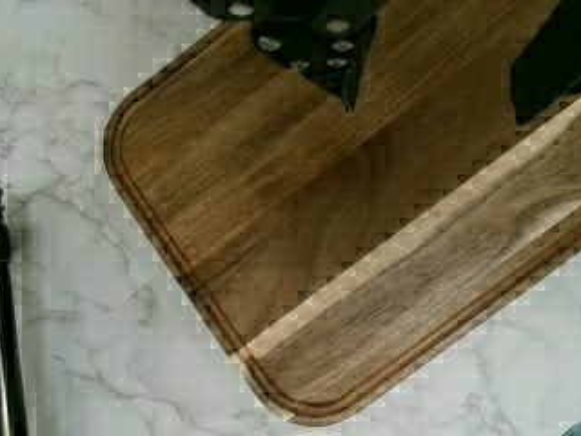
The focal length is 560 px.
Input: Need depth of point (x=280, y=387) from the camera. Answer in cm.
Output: approx. 43.0 centimetres
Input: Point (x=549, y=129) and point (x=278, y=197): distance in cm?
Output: approx. 21.6 centimetres
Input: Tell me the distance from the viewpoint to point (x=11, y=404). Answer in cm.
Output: approx. 39.0 centimetres
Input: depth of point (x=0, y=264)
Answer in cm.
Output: approx. 41.0 centimetres
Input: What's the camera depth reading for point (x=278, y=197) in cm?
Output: approx. 44.7 centimetres
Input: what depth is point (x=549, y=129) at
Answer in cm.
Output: approx. 42.0 centimetres
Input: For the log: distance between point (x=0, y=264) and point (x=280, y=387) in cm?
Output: approx. 21.9 centimetres
